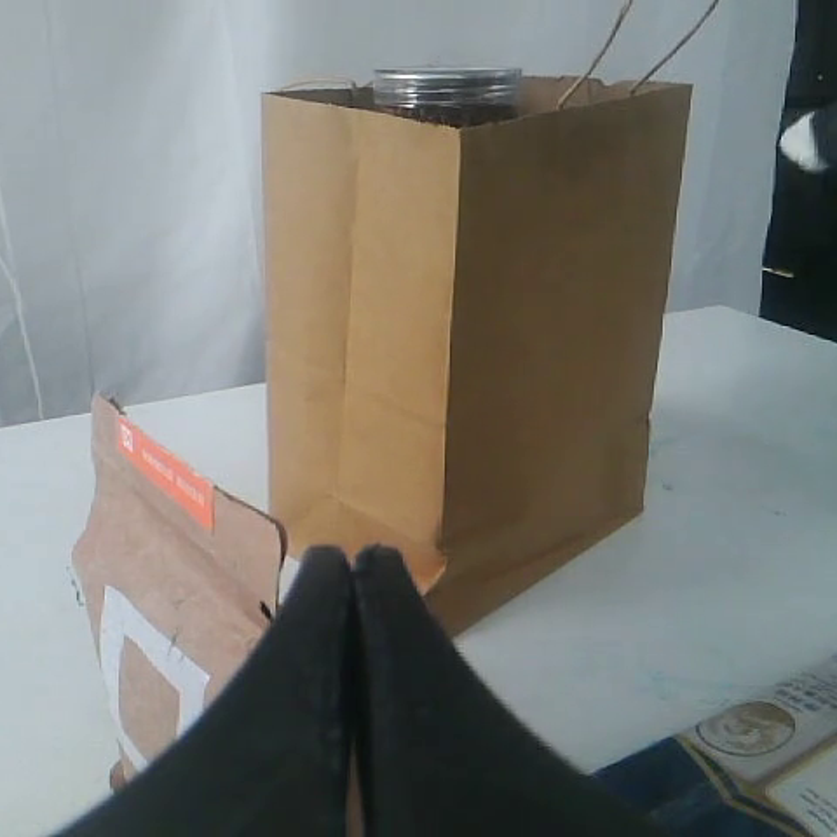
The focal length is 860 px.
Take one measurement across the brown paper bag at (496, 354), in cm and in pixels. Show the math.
Real size ~ 22.6 cm
Edges: (267, 354), (656, 354)
Apparent size = 656 - 267 = 389 px
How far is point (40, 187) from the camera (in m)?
0.76
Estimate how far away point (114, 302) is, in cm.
82.1
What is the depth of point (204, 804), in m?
0.06
